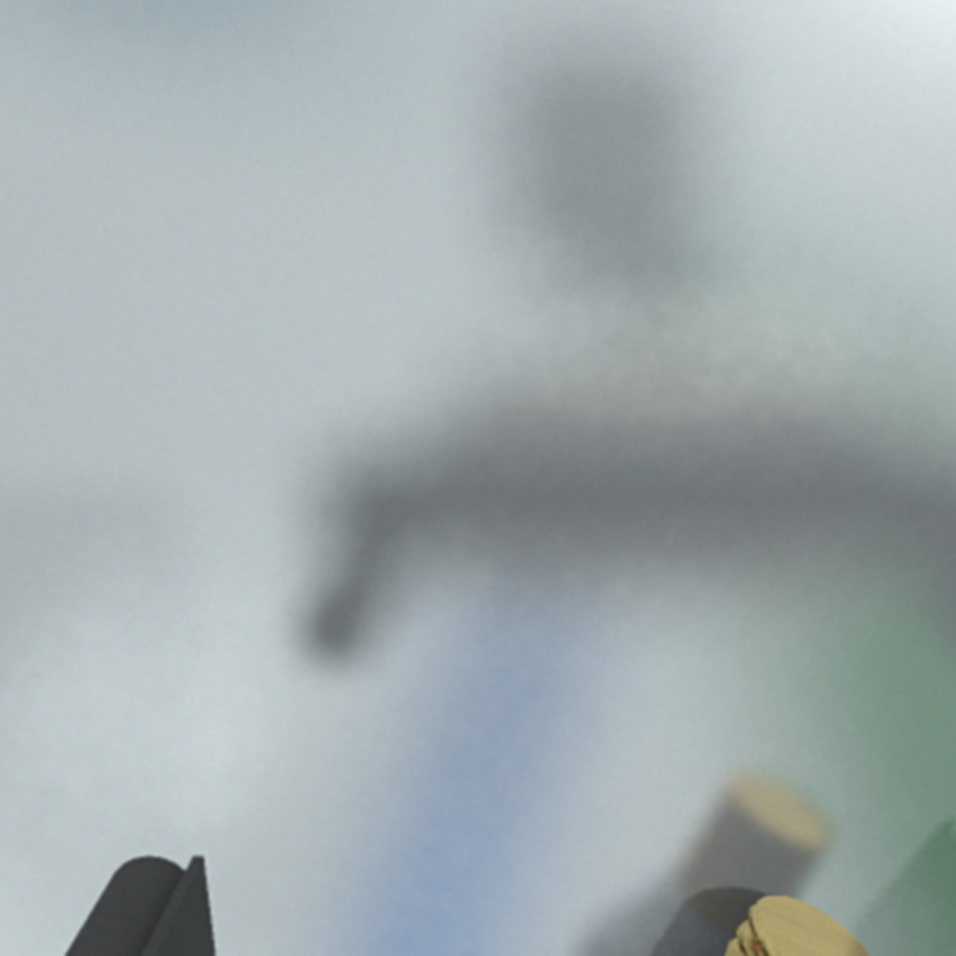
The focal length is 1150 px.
* **pixel (315, 807) lateral side relative to the gripper:** Left.
* **pre-approach TCP alignment for pixel (506, 216):** Left: 1.6 centimetres / up: 5.2 centimetres.
* **wrist frame vert delta from the gripper axis to pixel (38, 156):** Up: 5.7 centimetres.
* **pixel (38, 156) lateral side relative to the gripper:** Left.
* **forward distance from the fingertips along the gripper's pointing direction to pixel (38, 156):** 3.1 centimetres.
